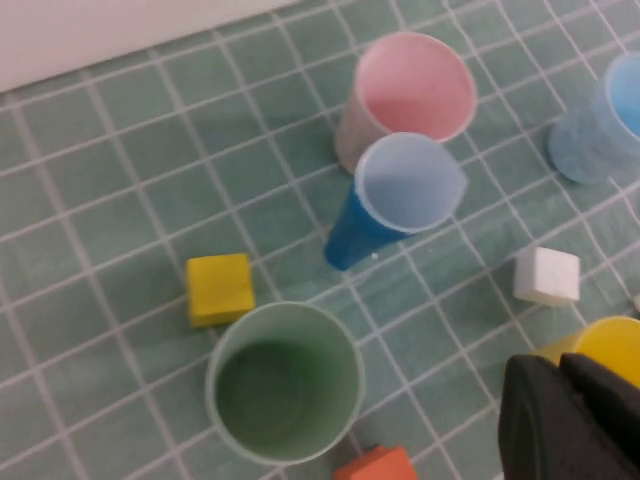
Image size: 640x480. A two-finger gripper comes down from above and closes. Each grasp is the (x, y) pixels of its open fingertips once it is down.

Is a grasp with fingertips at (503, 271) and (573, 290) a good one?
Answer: Yes

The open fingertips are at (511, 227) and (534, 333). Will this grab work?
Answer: Yes

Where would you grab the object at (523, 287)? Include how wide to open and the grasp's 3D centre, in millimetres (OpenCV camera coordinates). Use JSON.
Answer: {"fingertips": [[491, 271], [585, 291]], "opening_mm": 76, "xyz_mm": [162, 26, 455]}

